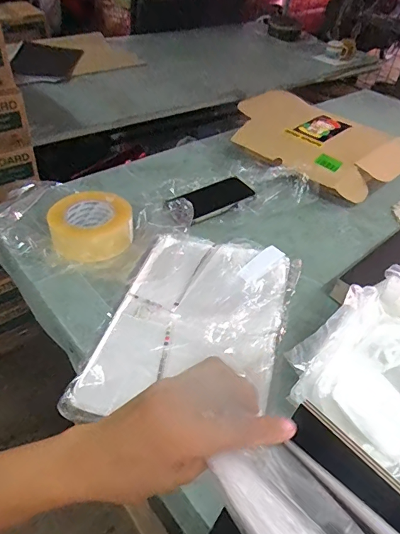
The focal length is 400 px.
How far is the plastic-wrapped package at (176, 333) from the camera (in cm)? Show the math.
Edge pixels: (60, 400), (267, 400)
Physical span ≈ 27.5 cm
Apparent span = 267 - 60 = 207 px
Depth = focal length * physical span / apparent span = 400 * 27.5 / 207 = 53.1 cm
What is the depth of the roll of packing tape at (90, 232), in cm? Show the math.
Edge pixels: (48, 226), (133, 226)
Physical span ≈ 13.7 cm
Apparent span = 133 - 48 = 85 px
Depth = focal length * physical span / apparent span = 400 * 13.7 / 85 = 64.5 cm
